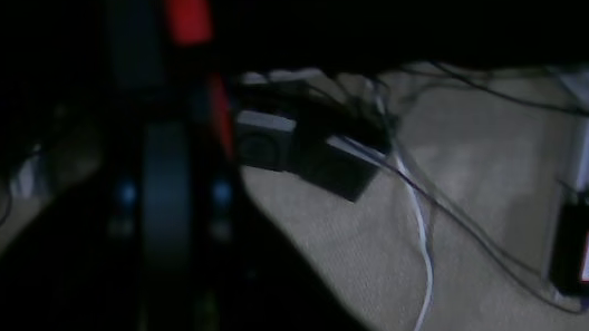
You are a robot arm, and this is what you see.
In camera coordinates, the spot at x=528, y=253 has a depth of 105.9 centimeters.
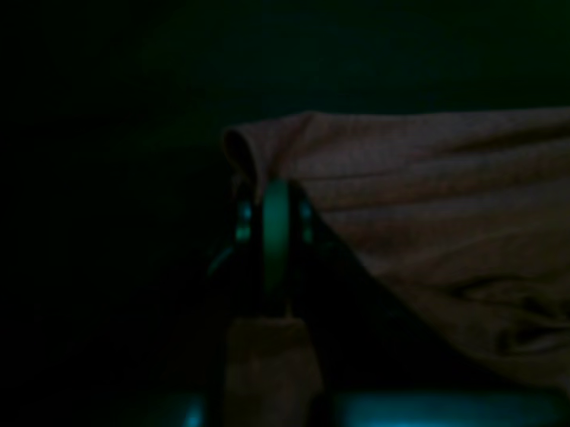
In camera coordinates, the spot at x=469, y=271 has a depth of 17.0 centimeters.
